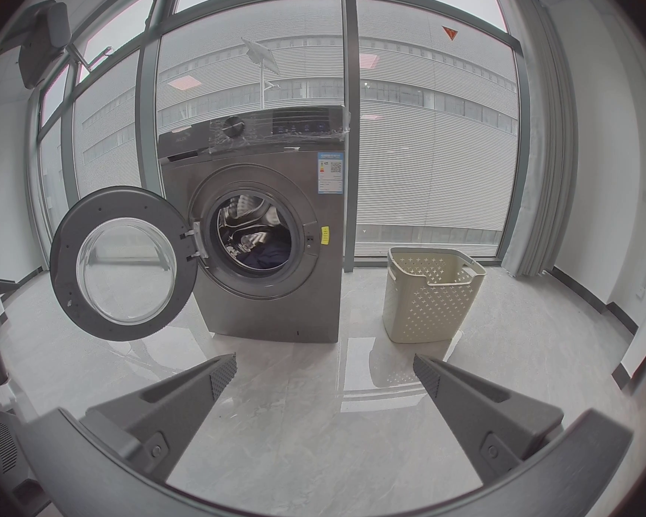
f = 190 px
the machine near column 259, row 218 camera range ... 69.6 cm
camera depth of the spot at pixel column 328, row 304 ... 66.7 cm
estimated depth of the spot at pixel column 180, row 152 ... 44.2 cm
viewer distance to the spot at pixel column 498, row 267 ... 138.7 cm
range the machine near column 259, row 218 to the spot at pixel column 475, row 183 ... 147.4 cm
